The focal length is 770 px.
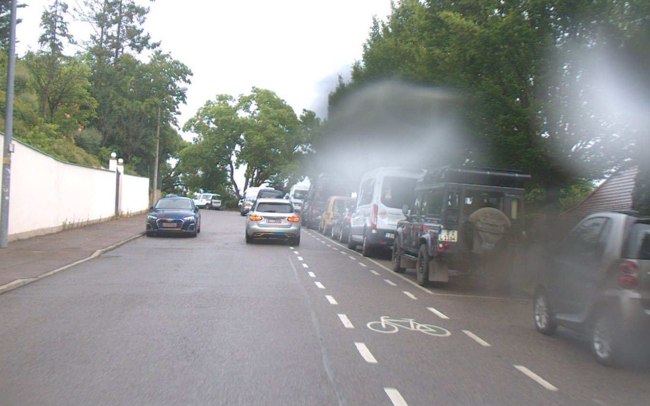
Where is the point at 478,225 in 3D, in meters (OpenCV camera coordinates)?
(2.74, 0.39, 13.85)

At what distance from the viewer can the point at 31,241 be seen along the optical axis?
68.2 feet

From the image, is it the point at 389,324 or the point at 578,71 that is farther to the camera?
the point at 578,71

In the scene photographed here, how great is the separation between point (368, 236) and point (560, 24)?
9.02 m

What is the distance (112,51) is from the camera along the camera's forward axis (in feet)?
184

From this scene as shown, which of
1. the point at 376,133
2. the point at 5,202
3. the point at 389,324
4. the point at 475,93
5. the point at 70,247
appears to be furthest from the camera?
the point at 376,133

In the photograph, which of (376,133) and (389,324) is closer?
(389,324)

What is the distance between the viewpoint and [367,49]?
24930 millimetres

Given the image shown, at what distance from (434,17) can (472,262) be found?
18.2ft

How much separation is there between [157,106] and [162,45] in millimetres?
6061

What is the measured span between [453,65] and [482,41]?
3.10ft

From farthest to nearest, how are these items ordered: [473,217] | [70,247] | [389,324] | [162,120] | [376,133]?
1. [162,120]
2. [376,133]
3. [70,247]
4. [473,217]
5. [389,324]

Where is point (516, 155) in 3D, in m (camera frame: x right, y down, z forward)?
(3.98, -0.94, 16.12)

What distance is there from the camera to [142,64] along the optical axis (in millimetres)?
54180

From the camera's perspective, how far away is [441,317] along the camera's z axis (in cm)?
1068

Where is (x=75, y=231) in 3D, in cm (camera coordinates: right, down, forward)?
(-850, 93, 2611)

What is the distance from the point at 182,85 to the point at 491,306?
44381 mm

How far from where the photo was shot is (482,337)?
30.0 feet

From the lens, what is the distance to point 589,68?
1442 centimetres

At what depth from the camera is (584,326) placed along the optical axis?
8.80 m

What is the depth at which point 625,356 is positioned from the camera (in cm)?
783

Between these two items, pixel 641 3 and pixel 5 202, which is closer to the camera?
pixel 641 3

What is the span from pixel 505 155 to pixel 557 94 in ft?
7.24
